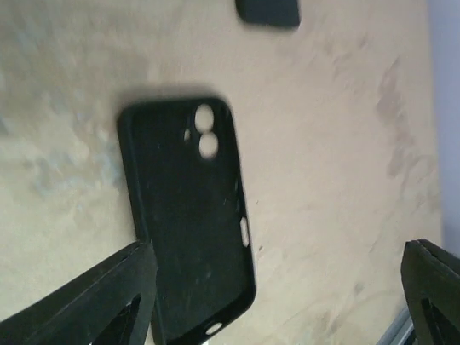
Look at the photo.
The forward distance from the fingertips along the approach axis to the black case at (188, 204) is 97 millimetres.
Laterally, the black case at (188, 204) lies away from the gripper tips by 55 millimetres left.
